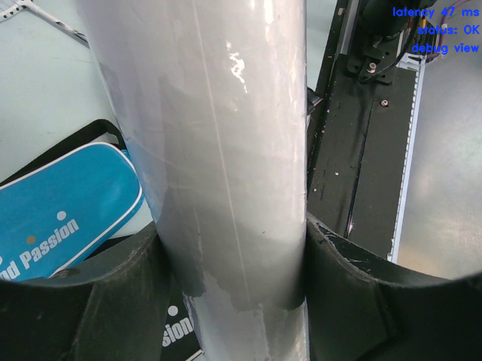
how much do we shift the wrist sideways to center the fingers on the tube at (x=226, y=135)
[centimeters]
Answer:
Left 0.3cm.
